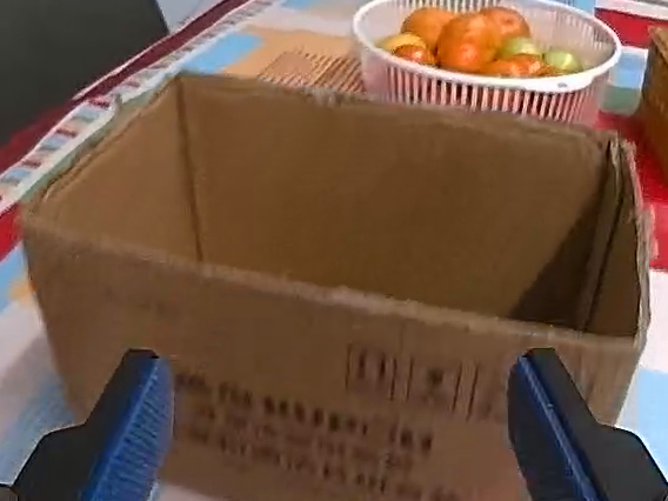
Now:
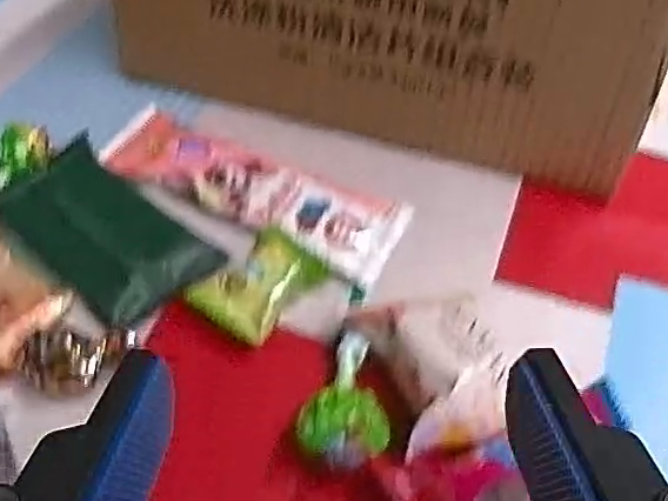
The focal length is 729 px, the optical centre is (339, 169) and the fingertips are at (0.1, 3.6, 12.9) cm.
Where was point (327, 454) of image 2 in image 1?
out of view
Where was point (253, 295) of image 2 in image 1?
out of view
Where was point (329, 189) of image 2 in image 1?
out of view
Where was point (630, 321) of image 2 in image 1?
out of view
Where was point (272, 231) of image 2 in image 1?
out of view
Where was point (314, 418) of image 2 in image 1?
out of view
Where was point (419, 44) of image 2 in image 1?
[350, 474]
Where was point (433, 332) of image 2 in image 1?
out of view
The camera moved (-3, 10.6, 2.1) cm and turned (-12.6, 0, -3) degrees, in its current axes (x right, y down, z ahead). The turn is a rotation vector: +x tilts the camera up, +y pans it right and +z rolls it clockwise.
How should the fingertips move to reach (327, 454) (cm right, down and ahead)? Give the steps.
In image 1: out of view, so can't triangulate
Depth by eye ≈ 19.3 cm
Right of the camera ≈ -0.3 cm
Down from the camera ≈ 8.0 cm
From the fingertips = (right, down, depth) - fingertips = (-0.3, 8.0, 19.3) - (0.1, 3.6, 12.9) = (-0.4, 4.4, 6.4) cm
Between the fingers? no
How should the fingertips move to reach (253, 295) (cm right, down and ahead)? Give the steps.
In image 1: out of view, so can't triangulate
Depth by eye ≈ 24.0 cm
Right of the camera = (x - centre x) × depth / focal length = (253 - 339) × 24.0 / 729 = -2.8 cm
Down from the camera = (y - centre y) × depth / focal length = (295 - 169) × 24.0 / 729 = 4.1 cm
From the fingertips = (right, down, depth) - fingertips = (-2.8, 4.1, 24.0) - (0.1, 3.6, 12.9) = (-2.9, 0.5, 11.1) cm
Between the fingers? no
